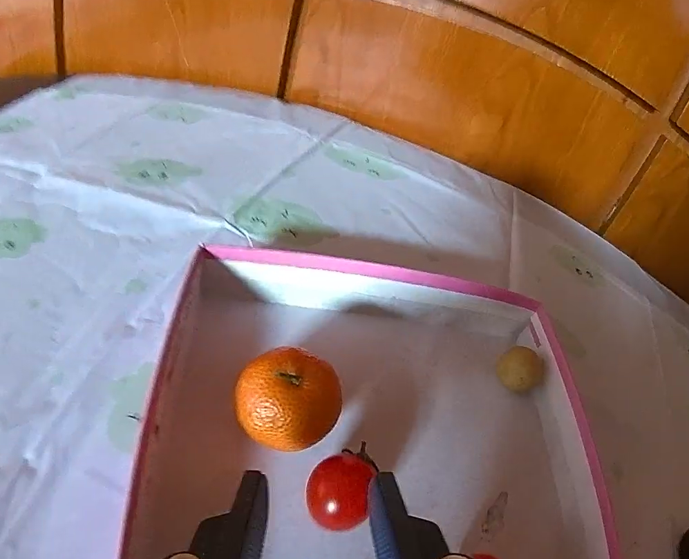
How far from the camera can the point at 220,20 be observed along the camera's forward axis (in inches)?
16.05

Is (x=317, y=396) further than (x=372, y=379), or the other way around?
(x=372, y=379)

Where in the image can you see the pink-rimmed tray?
(375, 267)

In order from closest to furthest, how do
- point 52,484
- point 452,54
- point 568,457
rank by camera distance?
point 52,484 < point 568,457 < point 452,54

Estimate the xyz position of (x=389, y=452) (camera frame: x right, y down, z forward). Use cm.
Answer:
(1.9, 7.0, 16.4)

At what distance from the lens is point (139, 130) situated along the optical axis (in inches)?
13.01

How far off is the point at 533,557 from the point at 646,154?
40.9cm

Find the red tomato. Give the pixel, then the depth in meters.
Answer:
[338,493], 0.118 meters

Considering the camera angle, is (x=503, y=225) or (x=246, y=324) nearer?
(x=246, y=324)

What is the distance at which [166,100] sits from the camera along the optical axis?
1.273 feet

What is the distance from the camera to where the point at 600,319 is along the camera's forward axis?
0.956 feet

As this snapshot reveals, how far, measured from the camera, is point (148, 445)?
12.1 centimetres

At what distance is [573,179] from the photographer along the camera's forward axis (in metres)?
0.403

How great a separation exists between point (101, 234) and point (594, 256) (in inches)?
16.19

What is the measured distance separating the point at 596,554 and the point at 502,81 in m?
0.398

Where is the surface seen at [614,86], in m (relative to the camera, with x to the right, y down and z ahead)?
(0.263, -0.208, 0.329)

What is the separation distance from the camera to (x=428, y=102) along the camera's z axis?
0.411 m

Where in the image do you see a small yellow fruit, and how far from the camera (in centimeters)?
[520, 368], 19.8 centimeters

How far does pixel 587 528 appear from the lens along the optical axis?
14.1cm

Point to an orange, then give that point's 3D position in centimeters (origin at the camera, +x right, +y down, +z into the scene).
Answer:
(289, 398), at (-1.8, 3.9, 13.6)

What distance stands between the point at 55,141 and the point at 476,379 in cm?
38.4
